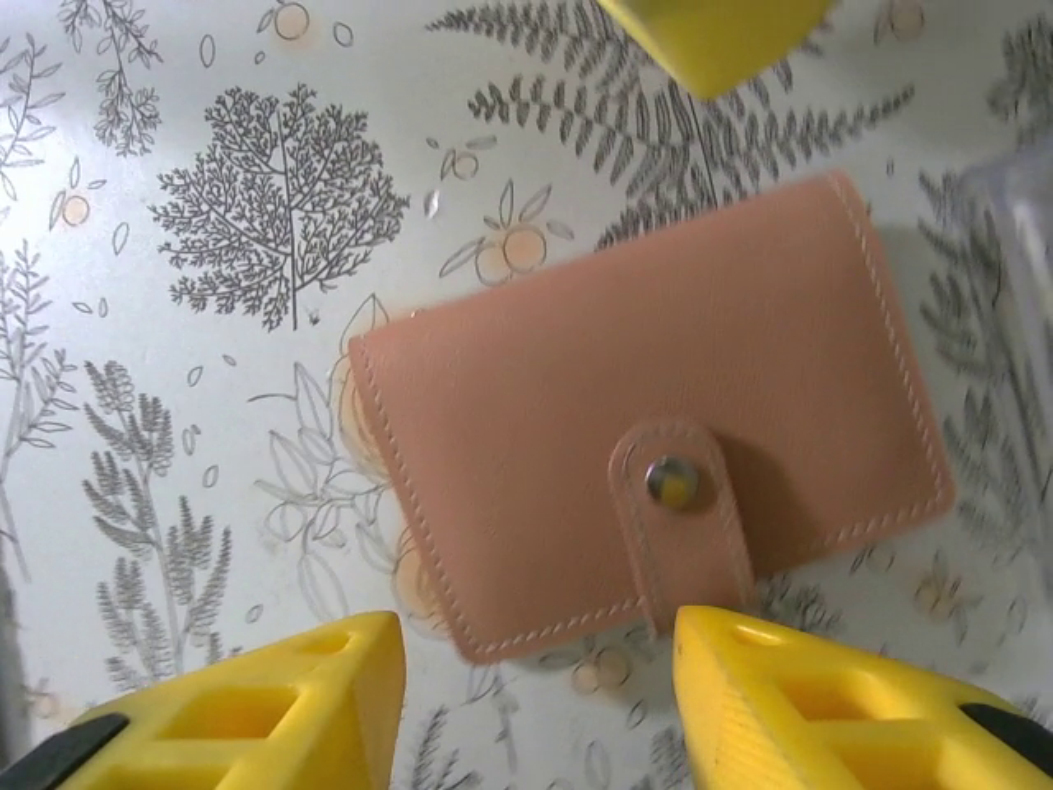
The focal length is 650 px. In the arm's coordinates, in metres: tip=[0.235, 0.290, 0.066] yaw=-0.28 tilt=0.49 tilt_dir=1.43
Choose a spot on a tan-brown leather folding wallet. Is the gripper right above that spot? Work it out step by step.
Tan-brown leather folding wallet: at (729, 346)
Going straight down, the gripper lands at: (549, 582)
Gap right in the image ≈ 0.035 m
Gap up in the image ≈ 0.045 m
Image right, in the arm's axes = (cos(yaw), sin(yaw)) = (cos(-0.28), sin(-0.28)) = (0.961, -0.276)
Image up, in the arm's axes = (-sin(yaw), cos(yaw)) = (0.276, 0.961)
Move = gap right · image right + gap up · image up = 0.035 · (0.961, -0.276) + 0.045 · (0.276, 0.961) = (0.046, 0.034) m
Target = tip + move = (0.235, 0.290) + (0.046, 0.034) = (0.281, 0.324) m
Length of the move = √(0.046² + 0.034²) = 0.057 m
Lined up (within 0.02 m)? 0.057 ≥ 0.02, so no
